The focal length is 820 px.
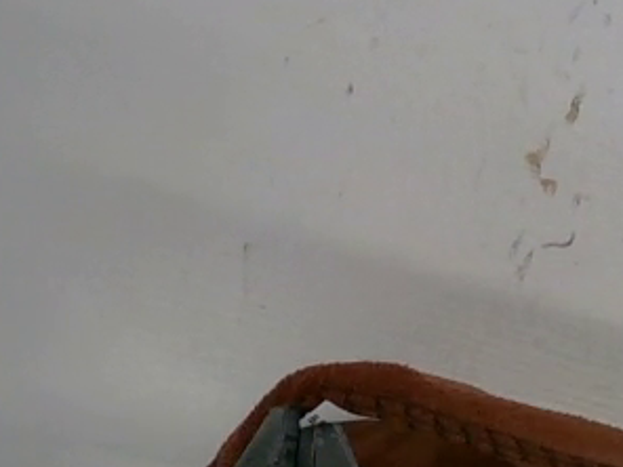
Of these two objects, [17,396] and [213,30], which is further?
[213,30]

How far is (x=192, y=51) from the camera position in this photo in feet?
1.292

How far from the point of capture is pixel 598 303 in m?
0.365

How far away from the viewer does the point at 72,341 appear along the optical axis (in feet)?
1.171

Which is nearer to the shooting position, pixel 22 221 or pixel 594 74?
pixel 22 221

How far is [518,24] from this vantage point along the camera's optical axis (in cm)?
40.1

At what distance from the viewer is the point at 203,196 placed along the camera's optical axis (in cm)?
37.5

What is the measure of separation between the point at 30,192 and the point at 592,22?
278mm

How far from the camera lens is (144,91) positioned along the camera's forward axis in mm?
388

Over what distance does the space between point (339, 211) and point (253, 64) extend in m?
0.082

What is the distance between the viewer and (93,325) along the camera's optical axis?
14.13 inches

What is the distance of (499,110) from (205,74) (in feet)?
0.458

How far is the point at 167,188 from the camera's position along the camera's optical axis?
1.232 ft

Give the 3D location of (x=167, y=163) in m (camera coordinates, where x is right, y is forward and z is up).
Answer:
(-0.065, 0.379, 0.032)

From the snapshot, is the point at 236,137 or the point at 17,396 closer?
the point at 17,396

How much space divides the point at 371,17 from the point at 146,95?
0.371 ft

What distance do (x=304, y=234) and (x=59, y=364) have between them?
12.0 centimetres

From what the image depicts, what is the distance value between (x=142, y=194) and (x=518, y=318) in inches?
7.01

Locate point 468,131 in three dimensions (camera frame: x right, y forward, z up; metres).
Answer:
(0.074, 0.385, 0.048)

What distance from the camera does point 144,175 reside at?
37.7cm

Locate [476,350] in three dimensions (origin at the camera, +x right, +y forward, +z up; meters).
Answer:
(0.073, 0.358, -0.052)
